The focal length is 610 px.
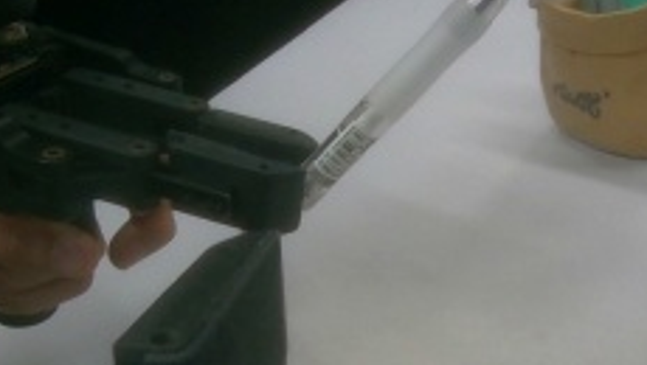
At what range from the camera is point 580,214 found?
0.263 meters

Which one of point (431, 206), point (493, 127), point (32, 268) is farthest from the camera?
point (493, 127)

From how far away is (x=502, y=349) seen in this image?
8.90 inches

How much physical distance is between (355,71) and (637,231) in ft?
0.973

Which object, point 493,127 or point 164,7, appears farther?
point 164,7

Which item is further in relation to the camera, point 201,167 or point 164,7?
point 164,7

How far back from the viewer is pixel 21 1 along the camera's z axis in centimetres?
22.5

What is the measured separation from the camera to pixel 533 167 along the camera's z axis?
0.998 feet

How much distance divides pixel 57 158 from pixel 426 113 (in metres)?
0.258

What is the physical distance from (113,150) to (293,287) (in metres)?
0.153

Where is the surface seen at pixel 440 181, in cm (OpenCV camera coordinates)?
(6.4, -0.1, 33.0)

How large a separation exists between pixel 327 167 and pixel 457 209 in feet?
0.452

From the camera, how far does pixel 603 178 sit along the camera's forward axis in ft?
0.899

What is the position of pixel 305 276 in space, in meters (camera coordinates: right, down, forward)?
(-0.008, 0.049, 0.319)

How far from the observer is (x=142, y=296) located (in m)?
0.369

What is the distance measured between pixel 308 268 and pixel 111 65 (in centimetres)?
14.2

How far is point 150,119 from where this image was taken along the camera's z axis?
219mm

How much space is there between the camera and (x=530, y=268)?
0.252 meters

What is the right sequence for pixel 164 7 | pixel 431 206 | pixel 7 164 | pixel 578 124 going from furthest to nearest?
pixel 164 7
pixel 431 206
pixel 578 124
pixel 7 164

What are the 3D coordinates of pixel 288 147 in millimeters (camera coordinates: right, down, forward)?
(-10, -11, 201)

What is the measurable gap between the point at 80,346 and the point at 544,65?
0.293 metres

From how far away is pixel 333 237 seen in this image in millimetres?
334
